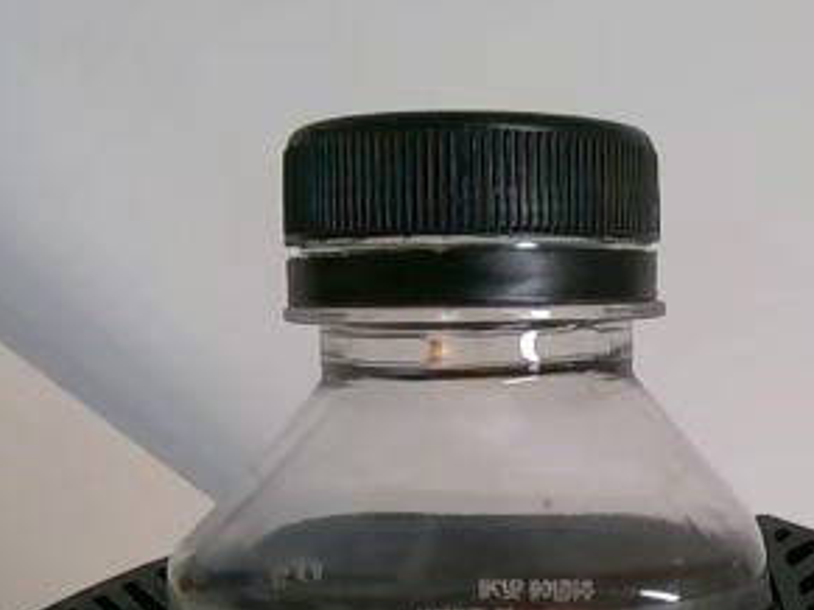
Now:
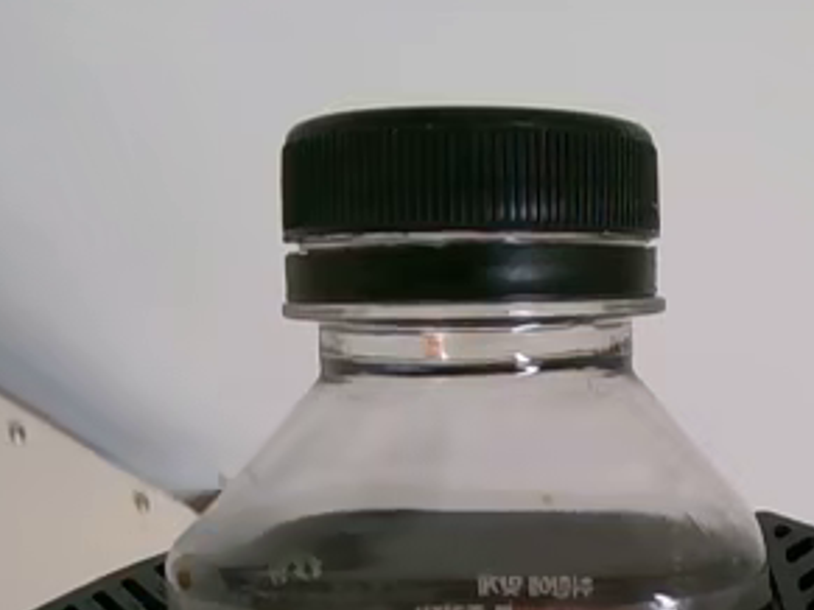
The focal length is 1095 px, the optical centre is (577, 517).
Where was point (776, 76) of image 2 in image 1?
out of view
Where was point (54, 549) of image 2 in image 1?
out of view
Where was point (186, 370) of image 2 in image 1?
out of view
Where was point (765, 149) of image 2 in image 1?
out of view
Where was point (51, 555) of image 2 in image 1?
out of view
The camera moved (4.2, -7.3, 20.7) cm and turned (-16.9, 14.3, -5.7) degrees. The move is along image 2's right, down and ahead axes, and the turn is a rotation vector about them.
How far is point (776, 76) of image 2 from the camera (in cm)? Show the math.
In image 1: out of view, so can't triangulate
Depth ≈ 51.6 cm
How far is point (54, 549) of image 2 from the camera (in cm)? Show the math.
In image 1: out of view, so can't triangulate
Depth ≈ 66.6 cm
